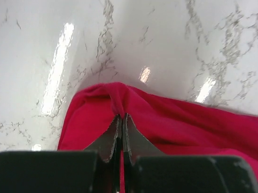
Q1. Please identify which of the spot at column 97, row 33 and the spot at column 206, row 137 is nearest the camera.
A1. spot at column 97, row 33

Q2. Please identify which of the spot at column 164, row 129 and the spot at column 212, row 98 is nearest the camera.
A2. spot at column 164, row 129

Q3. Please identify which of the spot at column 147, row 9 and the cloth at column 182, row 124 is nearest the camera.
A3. spot at column 147, row 9

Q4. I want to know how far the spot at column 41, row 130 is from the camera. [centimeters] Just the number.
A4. 24.5

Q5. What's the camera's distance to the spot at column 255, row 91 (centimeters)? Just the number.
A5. 27.1

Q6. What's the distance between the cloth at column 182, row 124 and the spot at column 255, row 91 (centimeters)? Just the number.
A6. 12.7

